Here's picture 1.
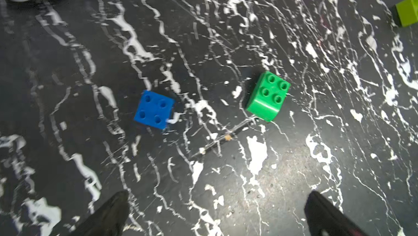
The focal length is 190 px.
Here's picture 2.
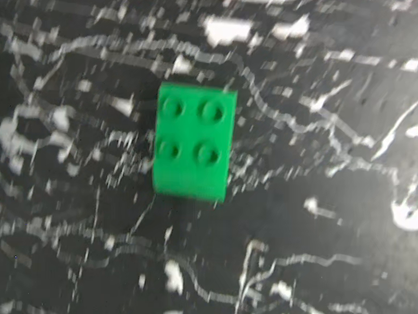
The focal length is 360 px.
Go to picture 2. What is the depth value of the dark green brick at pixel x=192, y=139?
148 mm

